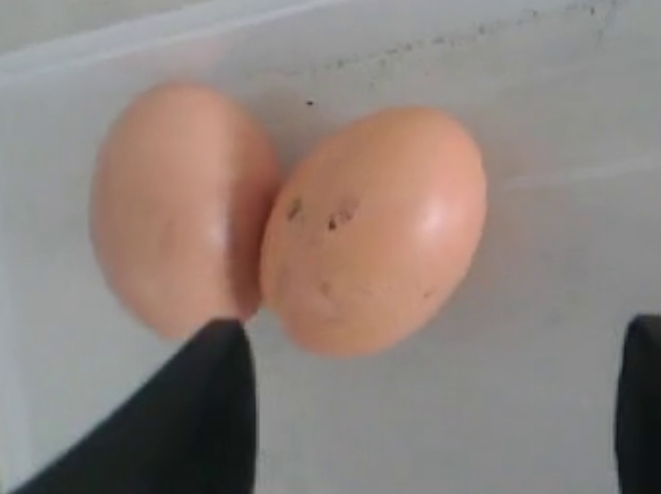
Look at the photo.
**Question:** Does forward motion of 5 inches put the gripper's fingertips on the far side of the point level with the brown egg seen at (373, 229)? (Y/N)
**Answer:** Y

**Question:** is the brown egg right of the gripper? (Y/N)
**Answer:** N

